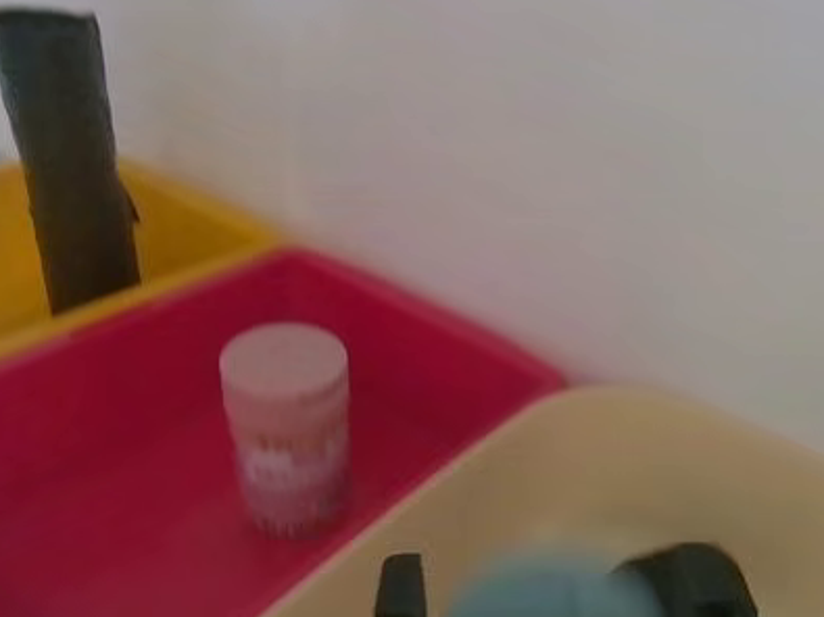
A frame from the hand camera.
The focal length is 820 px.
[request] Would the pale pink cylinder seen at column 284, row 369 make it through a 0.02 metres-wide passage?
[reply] no
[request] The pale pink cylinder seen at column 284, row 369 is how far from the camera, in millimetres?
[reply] Approximately 317 millimetres.
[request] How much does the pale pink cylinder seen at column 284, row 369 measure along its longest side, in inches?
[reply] Probably 3.5 inches.
